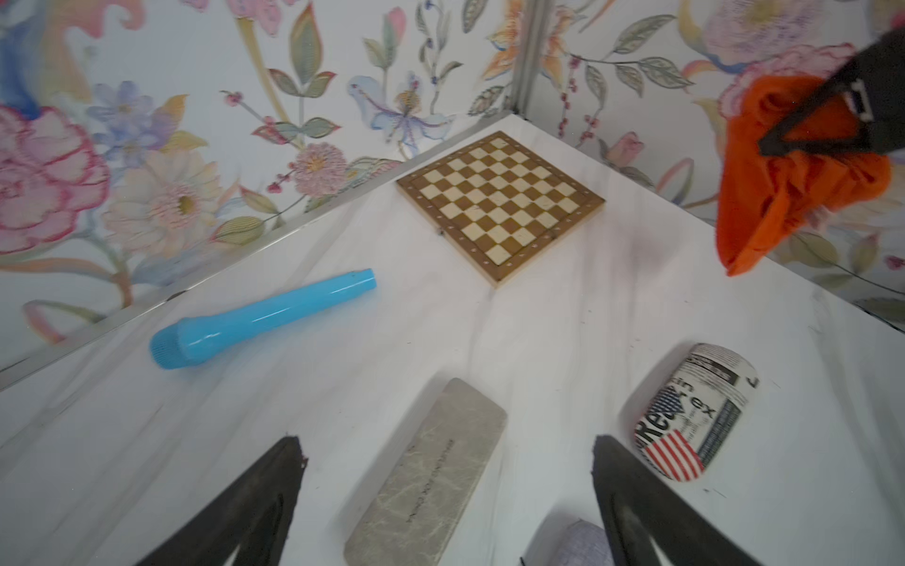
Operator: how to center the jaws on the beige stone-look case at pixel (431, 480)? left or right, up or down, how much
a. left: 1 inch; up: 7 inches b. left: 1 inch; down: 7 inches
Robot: b.
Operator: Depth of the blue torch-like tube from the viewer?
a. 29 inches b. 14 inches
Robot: b.
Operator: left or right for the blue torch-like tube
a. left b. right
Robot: a.
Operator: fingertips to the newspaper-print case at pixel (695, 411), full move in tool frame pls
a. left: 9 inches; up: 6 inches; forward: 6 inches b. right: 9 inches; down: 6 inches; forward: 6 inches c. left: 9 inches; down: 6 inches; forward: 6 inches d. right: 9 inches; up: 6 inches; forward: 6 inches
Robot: b.
